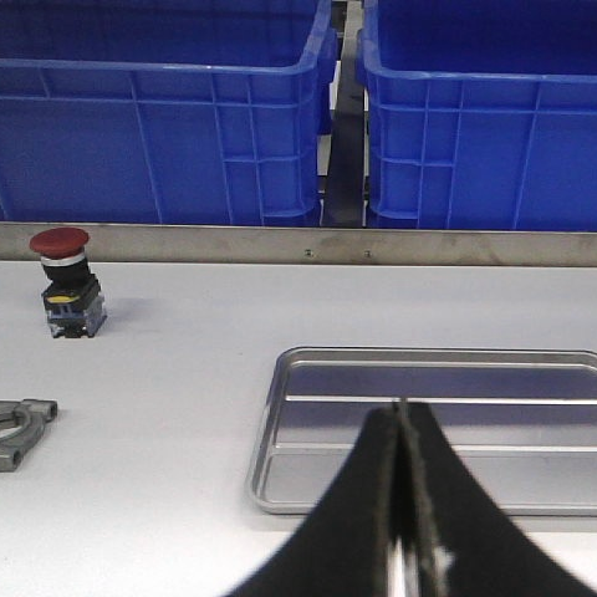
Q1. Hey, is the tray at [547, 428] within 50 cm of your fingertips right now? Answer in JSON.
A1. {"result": true}

